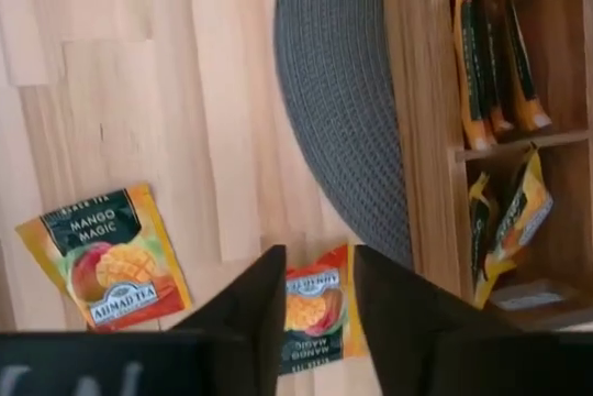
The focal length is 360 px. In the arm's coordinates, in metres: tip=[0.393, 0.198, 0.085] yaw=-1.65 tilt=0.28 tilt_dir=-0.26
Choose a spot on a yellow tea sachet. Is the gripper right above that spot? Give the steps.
Yellow tea sachet: pixel (324, 337)
Spot straight below the gripper: (299, 223)
Offset right in the picture ≈ 0.013 m
Offset up in the picture ≈ -0.066 m
Picture right, in the arm's axes = (cos(yaw), sin(yaw)) = (cos(-1.65), sin(-1.65)) = (-0.079, -0.997)
Picture up, in the arm's axes = (-sin(yaw), cos(yaw)) = (0.997, -0.079)
Move = offset right × picture right + offset up × picture up = 0.013 × (-0.079, -0.997) + (-0.066) × (0.997, -0.079) = (-0.067, -0.008) m
Target = tip + move = (0.393, 0.198) + (-0.067, -0.008) = (0.326, 0.190) m
Length of the move = √((-0.067)² + (-0.008)²) = 0.067 m
Lined up (within 0.02 m)? 0.067 ≥ 0.02, so no
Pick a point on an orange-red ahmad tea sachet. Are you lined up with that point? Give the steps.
Orange-red ahmad tea sachet: pixel (97, 242)
Spot straight below the gripper: (299, 223)
Offset right in the picture ≈ -0.109 m
Offset up in the picture ≈ -0.007 m
Picture right, in the arm's axes = (cos(yaw), sin(yaw)) = (cos(-1.65), sin(-1.65)) = (-0.079, -0.997)
Picture up, in the arm's axes = (-sin(yaw), cos(yaw)) = (0.997, -0.079)
Move = offset right × picture right + offset up × picture up = -0.109 × (-0.079, -0.997) + (-0.007) × (0.997, -0.079) = (0.002, 0.109) m
Target = tip + move = (0.393, 0.198) + (0.002, 0.109) = (0.395, 0.307) m
Length of the move = √(0.002² + 0.109²) = 0.109 m
Lined up (within 0.02 m)? 0.109 ≥ 0.02, so no
